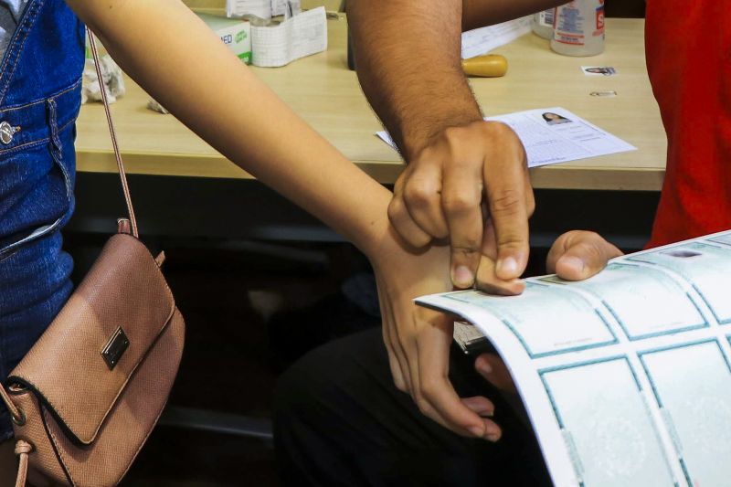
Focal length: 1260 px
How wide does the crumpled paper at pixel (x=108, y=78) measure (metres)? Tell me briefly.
About 0.06m, judging by the image.

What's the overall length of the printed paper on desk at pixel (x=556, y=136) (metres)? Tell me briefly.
Roughly 0.28m.

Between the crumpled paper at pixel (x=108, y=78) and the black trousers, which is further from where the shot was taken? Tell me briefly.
The crumpled paper, by depth.

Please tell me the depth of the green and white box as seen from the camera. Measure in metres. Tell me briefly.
1.51m, roughly.

